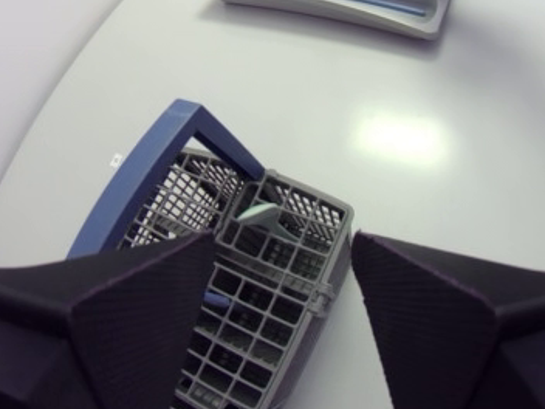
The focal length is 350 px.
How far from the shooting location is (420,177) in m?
0.322

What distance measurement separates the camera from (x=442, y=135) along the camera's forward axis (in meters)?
0.330

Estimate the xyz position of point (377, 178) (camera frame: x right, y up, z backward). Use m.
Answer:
(0.103, 0.024, -0.334)

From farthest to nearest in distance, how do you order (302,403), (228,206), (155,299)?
(302,403), (228,206), (155,299)

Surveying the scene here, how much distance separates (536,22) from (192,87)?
49.9cm

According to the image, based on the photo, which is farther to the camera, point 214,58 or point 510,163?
point 214,58

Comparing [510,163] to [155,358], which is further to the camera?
[510,163]

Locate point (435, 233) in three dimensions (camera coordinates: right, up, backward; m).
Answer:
(0.150, -0.030, -0.301)

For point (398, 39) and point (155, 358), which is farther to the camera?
point (398, 39)

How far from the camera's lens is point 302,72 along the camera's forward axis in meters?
0.403

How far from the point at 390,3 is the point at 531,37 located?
0.679 ft

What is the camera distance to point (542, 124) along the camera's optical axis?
0.299m

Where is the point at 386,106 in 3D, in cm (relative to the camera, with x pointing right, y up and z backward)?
(12.5, 10.5, -35.8)

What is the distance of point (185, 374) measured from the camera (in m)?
0.195

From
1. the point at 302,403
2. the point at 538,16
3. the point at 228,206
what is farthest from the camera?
the point at 538,16

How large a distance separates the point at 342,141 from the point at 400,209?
0.094 metres

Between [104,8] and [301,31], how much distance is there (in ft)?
1.490

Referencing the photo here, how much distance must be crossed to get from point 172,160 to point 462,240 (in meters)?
0.267

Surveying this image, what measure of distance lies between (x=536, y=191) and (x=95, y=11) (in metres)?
0.790

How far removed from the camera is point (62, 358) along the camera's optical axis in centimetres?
4.0

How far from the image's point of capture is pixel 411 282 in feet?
0.231

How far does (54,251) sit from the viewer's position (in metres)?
0.407

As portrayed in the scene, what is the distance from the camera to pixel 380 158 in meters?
0.340
